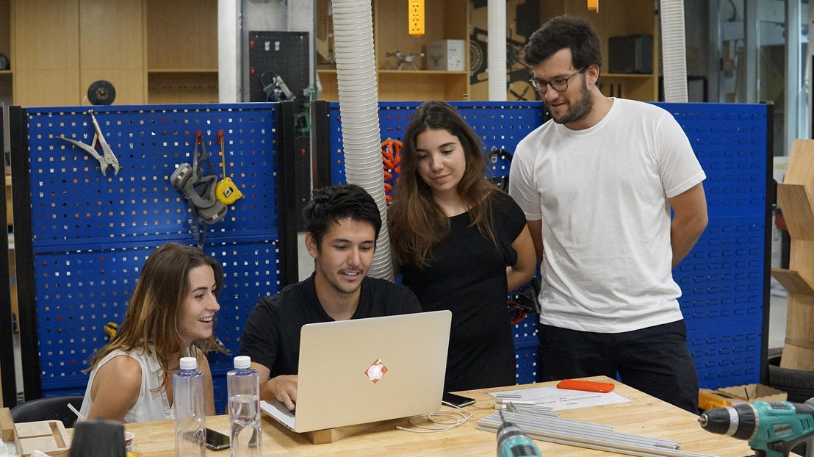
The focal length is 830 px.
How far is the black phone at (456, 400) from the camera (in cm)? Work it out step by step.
Opposite edges: (442, 394), (475, 403)
True span parallel to the image plane: about 8.4 cm
Span in pixels = sqrt((475 - 442)^2 + (403 - 394)^2) = 34 px
Depth = focal length * true span / span in pixels = 830 * 8.4 / 34 = 205.1 cm
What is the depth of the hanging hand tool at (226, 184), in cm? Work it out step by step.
Opposite edges: (218, 132), (239, 199)
True span parallel to the image plane: about 24.1 cm
Span in pixels = sqrt((239 - 218)^2 + (199 - 132)^2) = 70 px
Depth = focal length * true span / span in pixels = 830 * 24.1 / 70 = 285.8 cm
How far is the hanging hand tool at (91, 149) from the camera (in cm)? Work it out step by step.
Opposite edges: (57, 138), (118, 173)
True span parallel to the image plane: about 23.3 cm
Span in pixels = sqrt((118 - 57)^2 + (173 - 138)^2) = 70 px
Depth = focal length * true span / span in pixels = 830 * 23.3 / 70 = 276.3 cm
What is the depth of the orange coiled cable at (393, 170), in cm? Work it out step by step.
Opposite edges: (391, 138), (389, 204)
True span parallel to the image plane: about 23.7 cm
Span in pixels = sqrt((391 - 389)^2 + (204 - 138)^2) = 66 px
Depth = focal length * true span / span in pixels = 830 * 23.7 / 66 = 298.0 cm
